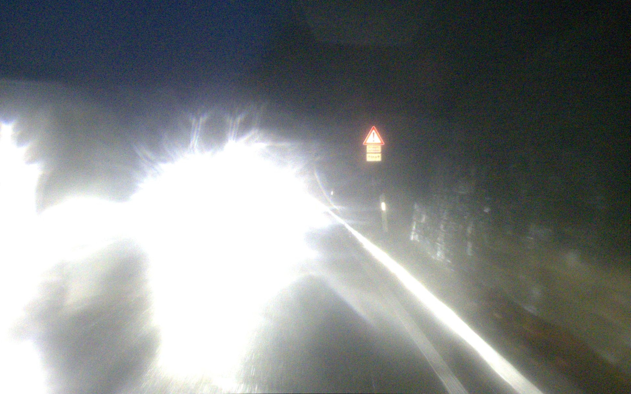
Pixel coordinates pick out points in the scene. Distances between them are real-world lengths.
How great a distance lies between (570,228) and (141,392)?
443 cm

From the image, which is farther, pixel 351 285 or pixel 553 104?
pixel 351 285

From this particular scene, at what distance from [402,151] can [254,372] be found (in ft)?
118

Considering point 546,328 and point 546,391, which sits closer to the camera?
point 546,391

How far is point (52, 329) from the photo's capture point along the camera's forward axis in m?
11.2

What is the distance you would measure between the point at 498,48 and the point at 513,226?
14.0 metres

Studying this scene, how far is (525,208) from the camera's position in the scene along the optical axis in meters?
12.6

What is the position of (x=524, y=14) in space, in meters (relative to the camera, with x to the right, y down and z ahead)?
(4.77, -4.02, 25.45)

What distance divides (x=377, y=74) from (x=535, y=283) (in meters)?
33.4

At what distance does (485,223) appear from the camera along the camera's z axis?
1516 centimetres

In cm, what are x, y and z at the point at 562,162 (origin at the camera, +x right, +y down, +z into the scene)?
(240, -30, 1084)

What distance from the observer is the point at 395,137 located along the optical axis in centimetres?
4453

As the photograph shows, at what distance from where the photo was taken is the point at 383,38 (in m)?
44.2

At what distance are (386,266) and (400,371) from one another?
10.0m

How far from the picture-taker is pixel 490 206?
48.9 ft

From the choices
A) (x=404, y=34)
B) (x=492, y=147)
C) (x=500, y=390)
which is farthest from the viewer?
(x=404, y=34)

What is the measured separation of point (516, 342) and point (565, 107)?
104 inches

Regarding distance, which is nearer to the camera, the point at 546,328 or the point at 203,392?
the point at 203,392

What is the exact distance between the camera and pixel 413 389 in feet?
26.5

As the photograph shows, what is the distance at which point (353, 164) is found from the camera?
44.7 m

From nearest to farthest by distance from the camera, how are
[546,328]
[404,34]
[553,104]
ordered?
[546,328]
[553,104]
[404,34]

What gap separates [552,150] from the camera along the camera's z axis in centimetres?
1129

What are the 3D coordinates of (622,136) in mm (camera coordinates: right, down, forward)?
(2446, -446, 8892)
